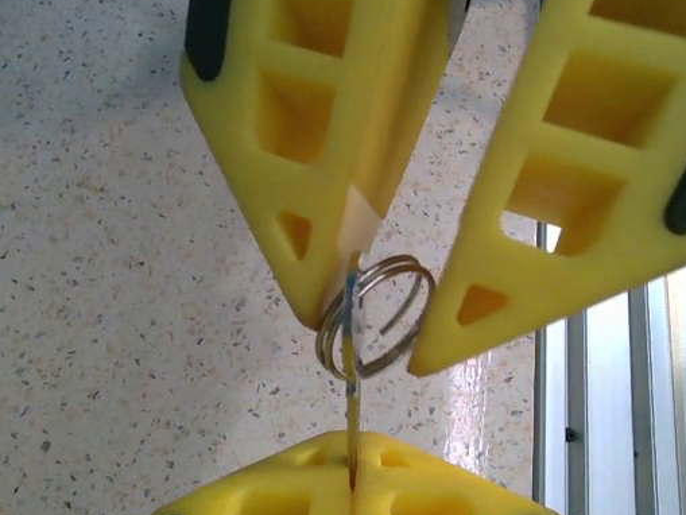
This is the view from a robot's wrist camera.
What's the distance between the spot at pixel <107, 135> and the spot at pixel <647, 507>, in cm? 27.6 cm
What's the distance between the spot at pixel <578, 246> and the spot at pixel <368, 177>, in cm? 2.8 cm
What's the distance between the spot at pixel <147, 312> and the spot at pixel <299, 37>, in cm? 16.8 cm
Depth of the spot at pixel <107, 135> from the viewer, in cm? 23.1 cm
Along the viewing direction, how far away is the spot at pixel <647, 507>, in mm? 209 mm
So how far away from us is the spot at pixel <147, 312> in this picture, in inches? 8.3 in
